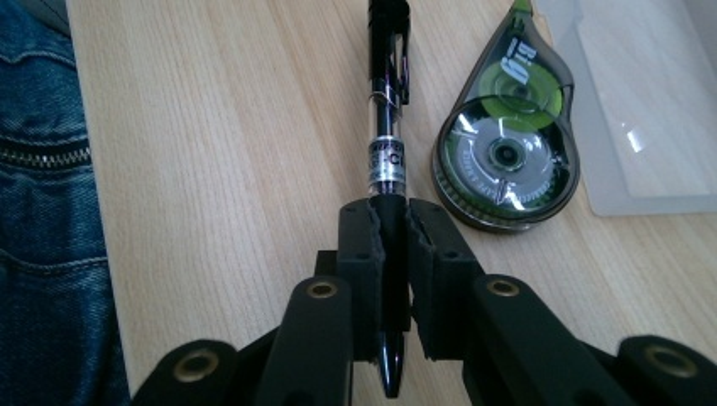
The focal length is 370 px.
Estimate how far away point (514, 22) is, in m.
0.143
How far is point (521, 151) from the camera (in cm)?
12.5
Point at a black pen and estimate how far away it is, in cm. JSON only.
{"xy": [391, 213], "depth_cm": 9.2}
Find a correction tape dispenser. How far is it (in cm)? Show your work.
Location: (506, 166)
Edge pixels: (462, 93), (577, 154)
Size in the image = √((577 − 462)² + (154 − 93)²) = 130 px
True size ≈ 4.5 cm
Distance = focal length × true size / size in the image = 370 × 4.5 / 130 = 12.8 cm
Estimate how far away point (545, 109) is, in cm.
13.0
